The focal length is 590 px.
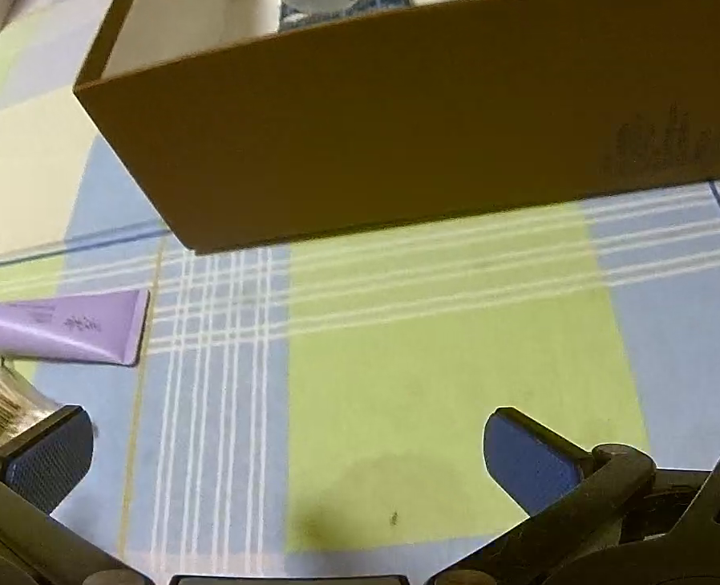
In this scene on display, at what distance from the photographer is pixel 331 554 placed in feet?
0.722

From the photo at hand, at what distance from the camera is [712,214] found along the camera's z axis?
262 mm

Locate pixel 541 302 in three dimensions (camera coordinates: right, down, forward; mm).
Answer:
(81, 5, 260)

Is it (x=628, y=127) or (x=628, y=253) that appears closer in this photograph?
(x=628, y=127)

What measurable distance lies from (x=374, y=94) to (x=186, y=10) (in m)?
0.180

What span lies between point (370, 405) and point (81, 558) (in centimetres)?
19.5

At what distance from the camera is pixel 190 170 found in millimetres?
253

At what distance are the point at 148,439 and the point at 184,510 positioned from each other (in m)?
0.041

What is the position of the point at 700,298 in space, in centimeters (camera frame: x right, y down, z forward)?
(15.6, 0.4, 24.2)

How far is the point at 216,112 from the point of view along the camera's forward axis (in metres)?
0.225

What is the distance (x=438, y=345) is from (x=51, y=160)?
306 millimetres

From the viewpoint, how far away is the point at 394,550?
0.216m

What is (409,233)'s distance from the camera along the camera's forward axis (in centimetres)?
29.3

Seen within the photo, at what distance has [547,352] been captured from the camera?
0.810 feet

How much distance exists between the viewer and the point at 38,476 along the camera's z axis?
9.3cm

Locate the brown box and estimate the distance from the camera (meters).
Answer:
(451, 113), 0.231 meters

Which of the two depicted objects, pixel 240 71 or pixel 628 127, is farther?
pixel 628 127
